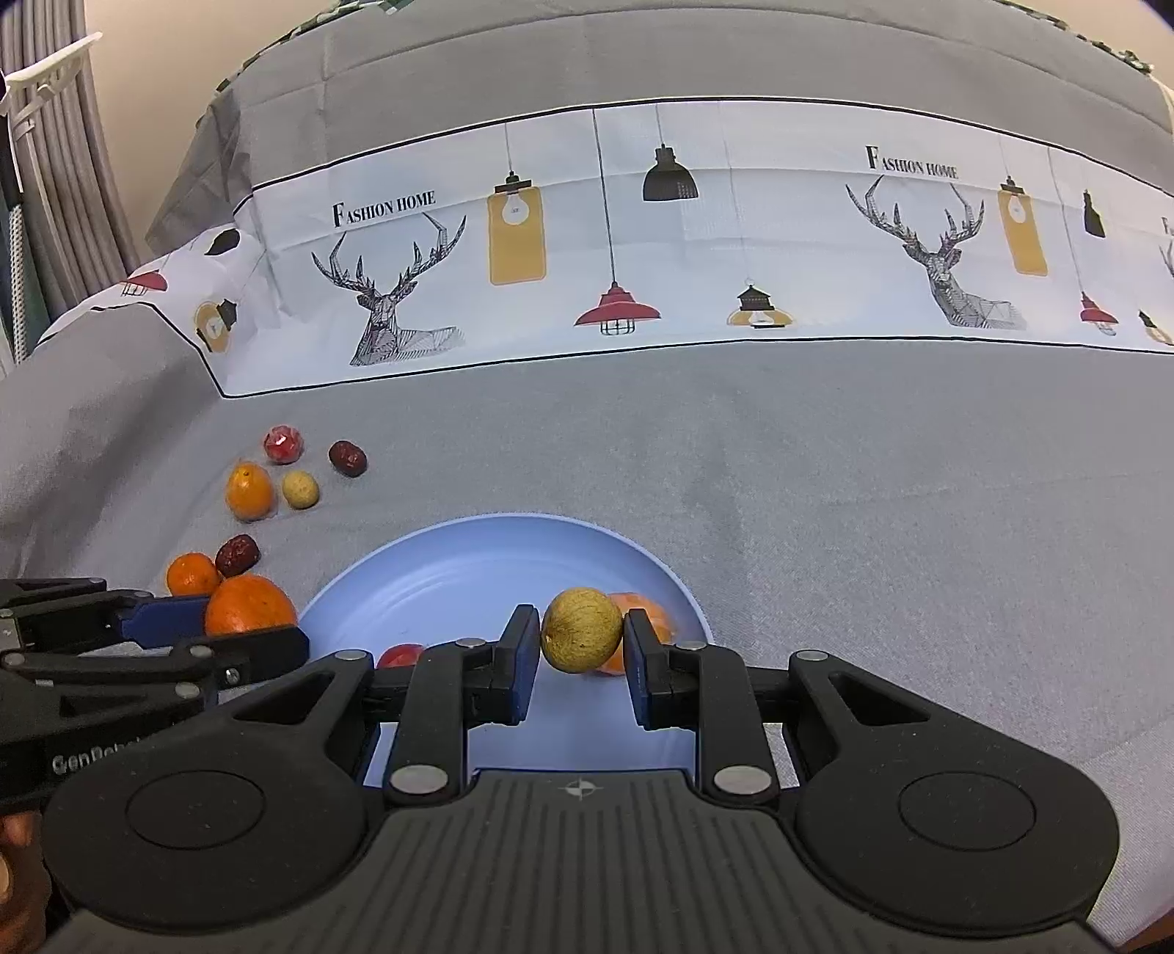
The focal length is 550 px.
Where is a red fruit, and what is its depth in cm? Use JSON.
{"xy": [283, 442], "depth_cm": 38.9}
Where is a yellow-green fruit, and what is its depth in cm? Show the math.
Location: (580, 624)
Opposite edges: (581, 588), (581, 672)
Size in pixels = 672 - 588 = 84 px
Physical size ≈ 2.3 cm
Distance from the camera = focal length × physical size / size in pixels = 550 × 2.3 / 84 = 15.1 cm
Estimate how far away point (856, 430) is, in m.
0.343
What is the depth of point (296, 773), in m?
0.053
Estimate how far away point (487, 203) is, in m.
0.533
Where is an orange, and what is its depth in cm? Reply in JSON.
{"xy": [246, 604], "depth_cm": 16.9}
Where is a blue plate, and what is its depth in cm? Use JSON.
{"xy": [446, 581], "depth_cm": 27.7}
